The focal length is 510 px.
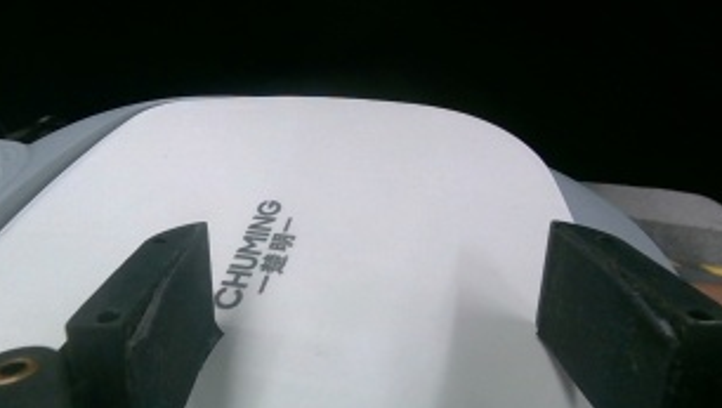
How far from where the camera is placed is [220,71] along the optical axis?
1217 mm

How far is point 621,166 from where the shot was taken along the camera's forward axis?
1189 mm

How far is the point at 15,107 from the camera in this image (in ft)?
4.562

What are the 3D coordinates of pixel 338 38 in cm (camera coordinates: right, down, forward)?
(-5.0, -35.1, 110.3)

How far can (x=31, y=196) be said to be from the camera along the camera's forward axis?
0.479 ft

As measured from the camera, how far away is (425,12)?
1.041 meters

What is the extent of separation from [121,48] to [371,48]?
2.042ft

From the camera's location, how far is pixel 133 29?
1.189 meters

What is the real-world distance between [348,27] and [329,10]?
5.1 cm

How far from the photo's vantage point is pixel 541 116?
3.751 ft

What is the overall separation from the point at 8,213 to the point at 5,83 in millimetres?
1520

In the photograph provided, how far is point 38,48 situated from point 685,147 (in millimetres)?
1543

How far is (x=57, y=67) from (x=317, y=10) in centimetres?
73.1

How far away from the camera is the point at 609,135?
3.766 ft

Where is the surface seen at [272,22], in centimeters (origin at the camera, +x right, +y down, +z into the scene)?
(-19.3, -39.2, 111.0)

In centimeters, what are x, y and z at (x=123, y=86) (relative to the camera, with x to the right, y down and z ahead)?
(-61.6, -30.6, 130.1)

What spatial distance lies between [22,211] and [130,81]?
1287 millimetres

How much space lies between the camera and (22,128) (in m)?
1.462
